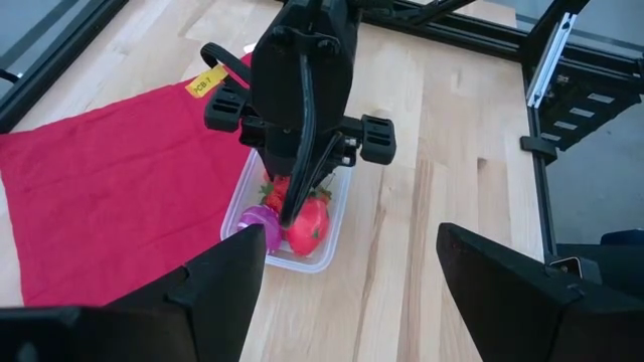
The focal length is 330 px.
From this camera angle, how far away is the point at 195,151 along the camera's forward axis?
43.7cm

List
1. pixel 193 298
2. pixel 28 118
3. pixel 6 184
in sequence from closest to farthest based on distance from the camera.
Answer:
pixel 193 298 < pixel 6 184 < pixel 28 118

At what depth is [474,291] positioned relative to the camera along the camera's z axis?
8.5 centimetres

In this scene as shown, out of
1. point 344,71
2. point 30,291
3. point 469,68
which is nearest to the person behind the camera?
point 344,71

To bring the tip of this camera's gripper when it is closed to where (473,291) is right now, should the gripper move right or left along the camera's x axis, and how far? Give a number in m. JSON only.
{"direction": "right", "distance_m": 0.029}

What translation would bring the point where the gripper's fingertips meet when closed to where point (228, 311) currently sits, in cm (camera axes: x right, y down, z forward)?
(-3.3, 1.1, -3.3)

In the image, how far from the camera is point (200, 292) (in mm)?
63

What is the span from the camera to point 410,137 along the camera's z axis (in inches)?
19.70

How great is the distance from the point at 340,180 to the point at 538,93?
0.420 m

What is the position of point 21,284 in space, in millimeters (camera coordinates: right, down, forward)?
(-314, 104, 334)

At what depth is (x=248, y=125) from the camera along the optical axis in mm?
298

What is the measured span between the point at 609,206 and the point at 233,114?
6.018 ft

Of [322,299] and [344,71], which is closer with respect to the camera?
[344,71]

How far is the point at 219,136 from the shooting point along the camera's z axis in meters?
0.452

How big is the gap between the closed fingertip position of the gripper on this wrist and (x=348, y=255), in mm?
296

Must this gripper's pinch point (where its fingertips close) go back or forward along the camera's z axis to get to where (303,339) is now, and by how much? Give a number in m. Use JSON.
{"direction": "forward", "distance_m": 0.237}

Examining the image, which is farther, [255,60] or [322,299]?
[322,299]

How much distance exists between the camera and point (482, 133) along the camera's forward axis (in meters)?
0.523

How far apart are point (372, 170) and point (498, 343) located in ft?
1.282

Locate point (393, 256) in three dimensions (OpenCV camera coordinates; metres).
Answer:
(0.086, 0.090, 0.404)

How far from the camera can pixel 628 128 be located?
5.755 feet

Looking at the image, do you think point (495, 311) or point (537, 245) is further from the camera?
point (537, 245)

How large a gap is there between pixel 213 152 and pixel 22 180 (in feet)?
0.728

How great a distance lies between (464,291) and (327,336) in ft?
0.973

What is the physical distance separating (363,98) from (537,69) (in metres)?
0.324

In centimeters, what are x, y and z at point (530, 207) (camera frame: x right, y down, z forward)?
(29.7, 3.4, 46.6)

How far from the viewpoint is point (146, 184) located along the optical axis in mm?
404
